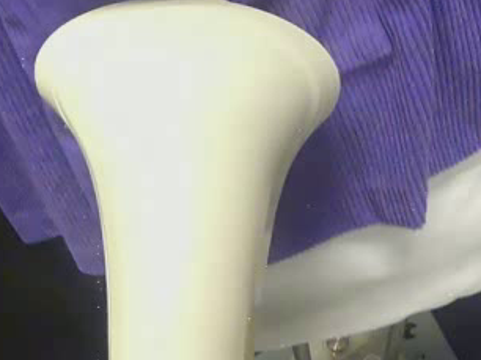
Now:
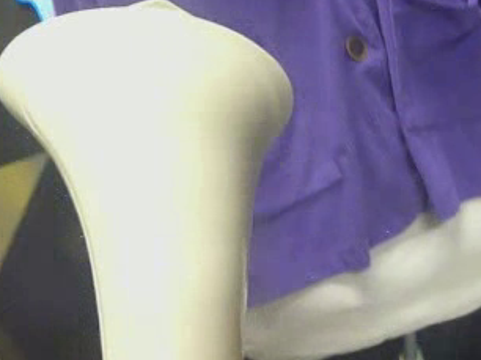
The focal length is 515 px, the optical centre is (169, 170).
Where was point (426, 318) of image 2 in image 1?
[473, 285]
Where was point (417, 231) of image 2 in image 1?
out of view
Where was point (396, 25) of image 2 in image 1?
out of view
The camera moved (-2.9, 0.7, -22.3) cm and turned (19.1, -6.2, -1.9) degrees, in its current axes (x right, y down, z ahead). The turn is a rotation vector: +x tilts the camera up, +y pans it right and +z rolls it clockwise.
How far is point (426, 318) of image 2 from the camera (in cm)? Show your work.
In image 1: (473, 285)
Lens distortion: too large to triangulate
Depth ≈ 45.2 cm
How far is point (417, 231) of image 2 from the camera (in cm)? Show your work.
In image 1: out of view, so can't triangulate
Depth ≈ 42.9 cm
